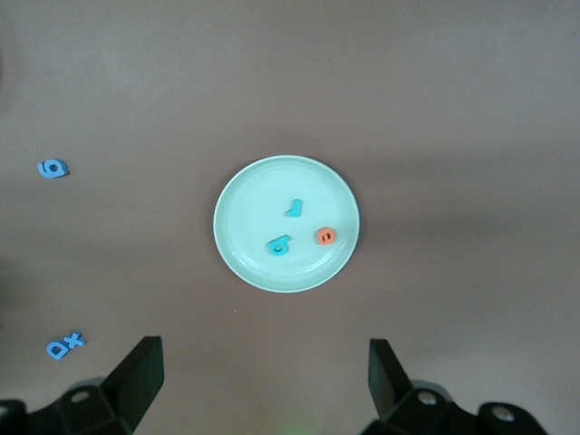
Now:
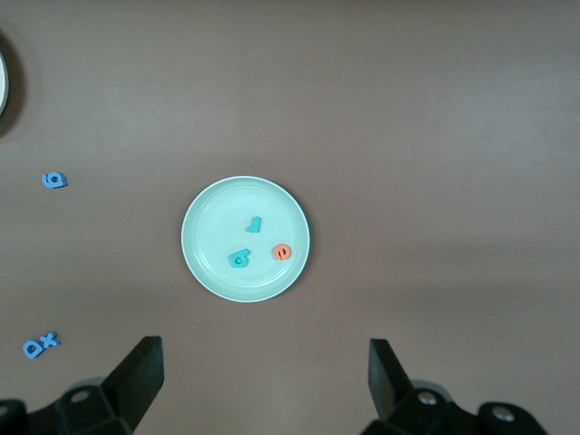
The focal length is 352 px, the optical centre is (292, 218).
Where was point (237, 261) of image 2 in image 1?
[277, 249]
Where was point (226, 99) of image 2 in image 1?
[254, 60]
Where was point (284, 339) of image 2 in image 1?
[328, 324]
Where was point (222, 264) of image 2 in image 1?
[259, 252]
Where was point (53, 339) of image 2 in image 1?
[79, 339]
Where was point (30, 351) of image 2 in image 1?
[55, 352]
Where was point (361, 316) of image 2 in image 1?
[409, 297]
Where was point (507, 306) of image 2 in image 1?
[561, 278]
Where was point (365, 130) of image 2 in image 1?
[421, 93]
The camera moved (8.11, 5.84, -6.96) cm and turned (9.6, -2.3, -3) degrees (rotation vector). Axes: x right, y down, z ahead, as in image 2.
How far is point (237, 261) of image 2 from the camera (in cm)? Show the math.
Match in image 1: (277, 249)
Lens distortion: small
Corrected for the turn = (277, 249) rotated by (-9.6, 2.3, 3) degrees = (288, 309)
Disparity in x = 288 − 237 = 51 px
Pixels from centre = 288 − 292 = -4 px
Depth = (focal length × move right − pixels from centre × move ahead) / disparity = (352 × 8.11 − (-4) × (-6.96)) / 51 = (2854.72 − 27.84) / 51 = 2826.88 / 51 = 55.4 cm
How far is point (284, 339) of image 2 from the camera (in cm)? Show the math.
Match in image 1: (328, 324)
Lens distortion: small
Corrected for the turn = (328, 324) rotated by (-9.6, 2.3, 3) degrees = (338, 395)
Disparity in y = 395 − 339 = 56 px
Pixels from centre = 395 − 218 = 177 px
Depth = (focal length × move down − pixels from centre × move ahead) / disparity = (352 × 5.84 − 177 × (-6.96)) / 56 = (2055.68 − (-1231.92)) / 56 = 3287.6 / 56 = 58.7 cm
